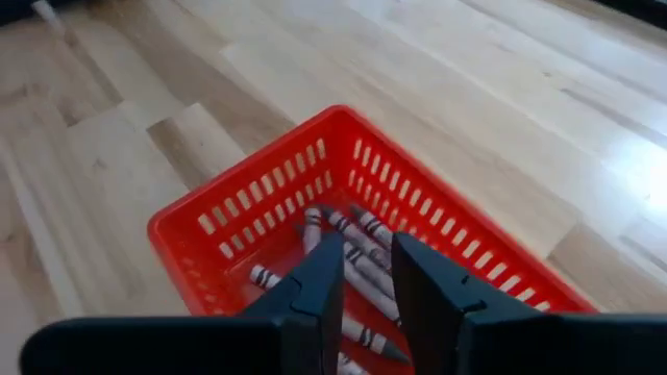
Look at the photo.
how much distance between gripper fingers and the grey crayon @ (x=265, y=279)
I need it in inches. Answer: Around 3.6 in
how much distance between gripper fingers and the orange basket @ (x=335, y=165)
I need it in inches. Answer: Around 3.8 in
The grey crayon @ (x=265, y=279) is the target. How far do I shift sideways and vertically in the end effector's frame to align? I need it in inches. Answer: 2.0 in left, 2.0 in down
